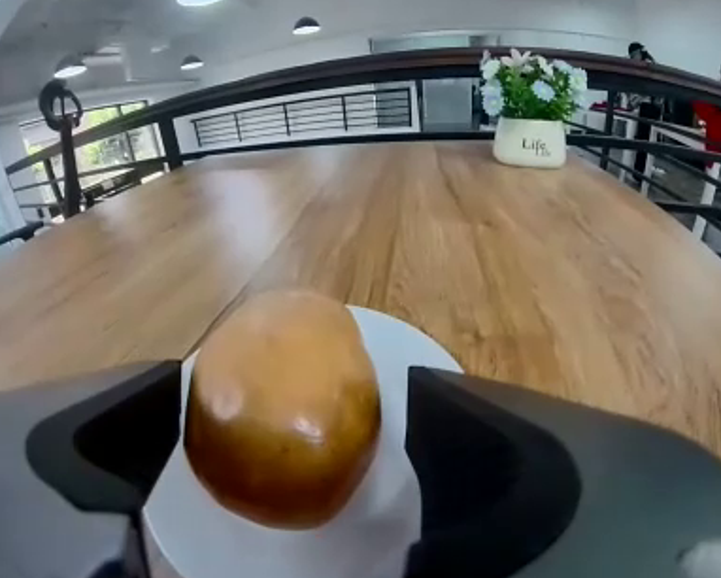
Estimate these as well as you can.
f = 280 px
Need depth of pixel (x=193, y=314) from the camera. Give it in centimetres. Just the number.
18.7
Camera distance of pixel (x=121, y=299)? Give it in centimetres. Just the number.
19.4
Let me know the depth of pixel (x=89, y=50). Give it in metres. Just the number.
2.249
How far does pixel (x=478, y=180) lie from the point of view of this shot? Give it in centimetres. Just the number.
38.5
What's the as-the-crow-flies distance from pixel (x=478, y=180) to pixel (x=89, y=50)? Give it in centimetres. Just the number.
618.9
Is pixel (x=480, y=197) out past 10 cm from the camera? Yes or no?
yes
